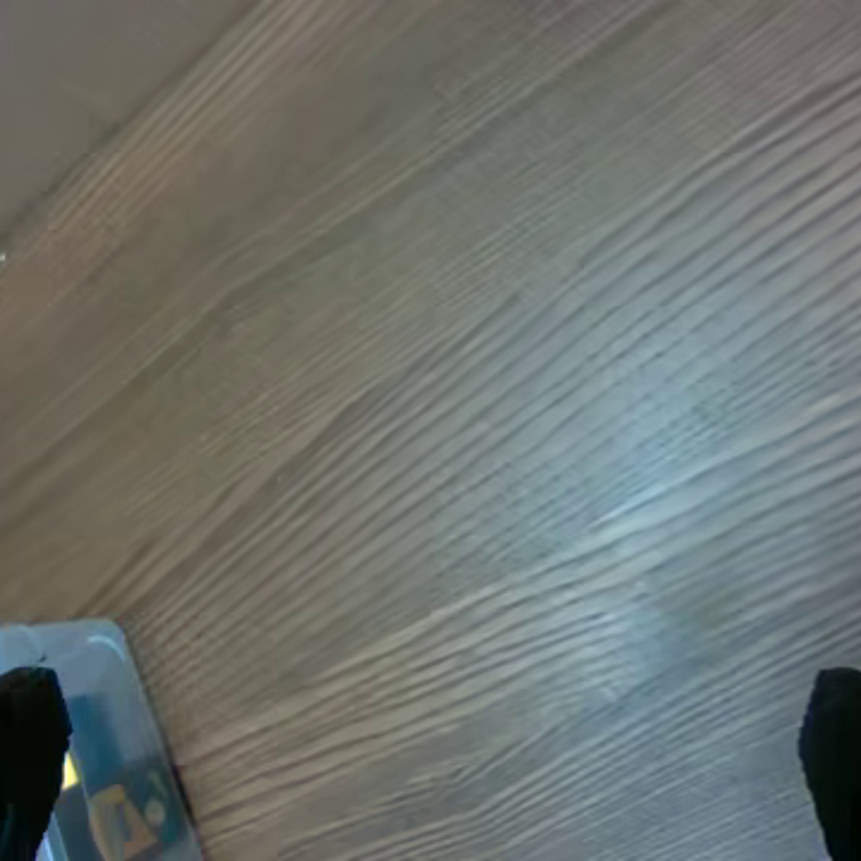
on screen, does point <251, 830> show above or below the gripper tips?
below
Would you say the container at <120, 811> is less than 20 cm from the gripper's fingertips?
no
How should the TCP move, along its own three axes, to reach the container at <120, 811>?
left: 16.0 cm, down: 27.9 cm, forward: 21.0 cm
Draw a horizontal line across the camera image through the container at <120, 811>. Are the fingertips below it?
no
